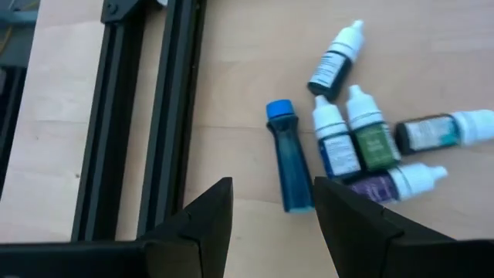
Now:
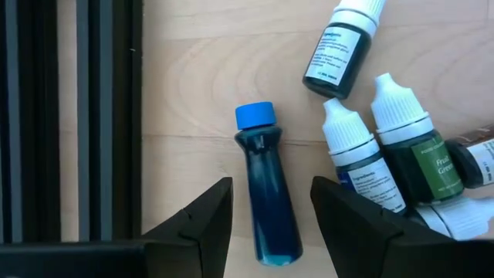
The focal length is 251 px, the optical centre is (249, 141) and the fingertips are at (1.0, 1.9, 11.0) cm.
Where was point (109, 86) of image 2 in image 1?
[177, 89]
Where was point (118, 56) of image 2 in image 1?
[185, 71]
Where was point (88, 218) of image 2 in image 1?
[149, 186]
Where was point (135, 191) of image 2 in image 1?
[184, 165]
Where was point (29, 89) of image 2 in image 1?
[120, 95]
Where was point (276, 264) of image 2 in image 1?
[299, 211]
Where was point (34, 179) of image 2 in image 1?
[111, 161]
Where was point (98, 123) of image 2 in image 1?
[165, 116]
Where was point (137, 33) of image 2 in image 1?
[197, 57]
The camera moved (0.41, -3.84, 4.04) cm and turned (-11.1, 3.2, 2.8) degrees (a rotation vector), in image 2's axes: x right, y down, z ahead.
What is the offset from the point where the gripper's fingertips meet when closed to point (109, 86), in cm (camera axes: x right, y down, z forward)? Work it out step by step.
Match in image 1: (177, 89)
Lens distortion: small
With the camera's turn undone = (177, 89) rotated by (11.1, -3.2, -2.8) degrees = (153, 38)
Shift in y = 38 - 86 = -48 px
Pixels from centre = 38 - 141 = -103 px
Depth = (focal length × move down - pixels from centre × move ahead) / shift = (251 × (-3.84) - (-103) × 4.04) / (-48) = (-963.84 - (-416.12)) / (-48) = -547.72 / (-48) = 11.4 cm
Right of the camera = (x - centre x) × depth / focal length = (109 - 249) × 11.4 / 251 = -6.4 cm
Down from the camera = (y - centre y) × depth / focal length = (86 - 141) × 11.4 / 251 = -2.5 cm
Offset = (right, down, depth) - fingertips = (-6.4, -2.5, 11.4) - (1.0, 1.9, 11.0) = (-7.4, -4.4, 0.4) cm
Would closing now pinch that exact spot? no
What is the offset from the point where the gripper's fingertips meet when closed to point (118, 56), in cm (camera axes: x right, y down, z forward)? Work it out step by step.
Match in image 1: (185, 71)
Lens distortion: small
With the camera's turn undone = (185, 71) rotated by (11.1, -3.2, -2.8) degrees = (159, 17)
Shift in x = 159 - 118 = 41 px
Pixels from centre = 159 - 249 = -90 px
Depth = (focal length × move right - pixels from centre × move ahead) / shift = (251 × 0.41 - (-90) × 4.04) / 41 = (102.91 - (-363.6)) / 41 = 466.51 / 41 = 11.4 cm
Right of the camera = (x - centre x) × depth / focal length = (118 - 249) × 11.4 / 251 = -5.9 cm
Down from the camera = (y - centre y) × depth / focal length = (56 - 141) × 11.4 / 251 = -3.9 cm
Offset = (right, down, depth) - fingertips = (-5.9, -3.9, 11.4) - (1.0, 1.9, 11.0) = (-6.9, -5.8, 0.4) cm
Would closing now pinch that exact spot? no
